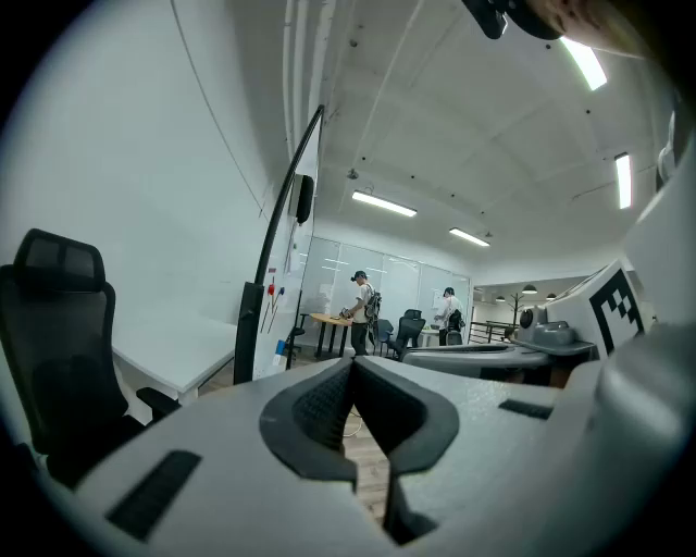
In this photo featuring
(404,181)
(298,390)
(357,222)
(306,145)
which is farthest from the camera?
(357,222)

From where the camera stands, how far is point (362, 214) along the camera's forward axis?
4089mm

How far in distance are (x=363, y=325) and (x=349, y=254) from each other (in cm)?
185.0

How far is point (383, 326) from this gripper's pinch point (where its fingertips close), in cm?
366.9

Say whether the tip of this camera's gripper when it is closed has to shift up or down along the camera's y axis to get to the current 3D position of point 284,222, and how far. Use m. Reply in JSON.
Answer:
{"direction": "up", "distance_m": 0.195}

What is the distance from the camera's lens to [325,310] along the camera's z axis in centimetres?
355.6

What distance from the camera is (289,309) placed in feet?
2.900

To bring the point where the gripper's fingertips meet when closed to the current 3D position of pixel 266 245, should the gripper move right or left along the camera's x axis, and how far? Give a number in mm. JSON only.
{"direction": "left", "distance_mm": 176}

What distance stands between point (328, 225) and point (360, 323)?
250.3 cm

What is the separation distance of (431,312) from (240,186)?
182.77 inches

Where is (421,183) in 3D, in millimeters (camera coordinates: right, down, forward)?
(1625, -2134, 3239)

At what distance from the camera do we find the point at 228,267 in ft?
5.698

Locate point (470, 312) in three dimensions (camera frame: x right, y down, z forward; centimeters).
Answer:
(370.5, 108.2, 431.5)

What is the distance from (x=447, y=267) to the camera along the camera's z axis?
434.3 centimetres

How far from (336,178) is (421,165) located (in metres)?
1.841

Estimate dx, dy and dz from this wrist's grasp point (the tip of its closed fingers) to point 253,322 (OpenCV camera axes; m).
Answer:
(-0.185, 0.030, 0.164)

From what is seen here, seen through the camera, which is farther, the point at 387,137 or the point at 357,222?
the point at 357,222

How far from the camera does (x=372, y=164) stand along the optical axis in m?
3.033

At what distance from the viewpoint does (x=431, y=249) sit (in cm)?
459.3

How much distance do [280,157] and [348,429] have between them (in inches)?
146.05

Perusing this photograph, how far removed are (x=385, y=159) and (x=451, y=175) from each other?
1.457 metres

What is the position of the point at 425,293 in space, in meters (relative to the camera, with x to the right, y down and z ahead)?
(2.007, 0.412, 4.077)

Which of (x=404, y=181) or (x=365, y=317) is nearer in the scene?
(x=365, y=317)

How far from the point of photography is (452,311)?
2496mm

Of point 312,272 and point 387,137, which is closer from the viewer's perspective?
point 387,137

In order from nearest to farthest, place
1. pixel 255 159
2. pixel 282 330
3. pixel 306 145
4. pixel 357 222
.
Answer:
pixel 306 145 → pixel 282 330 → pixel 255 159 → pixel 357 222

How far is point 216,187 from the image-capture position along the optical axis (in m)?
1.132
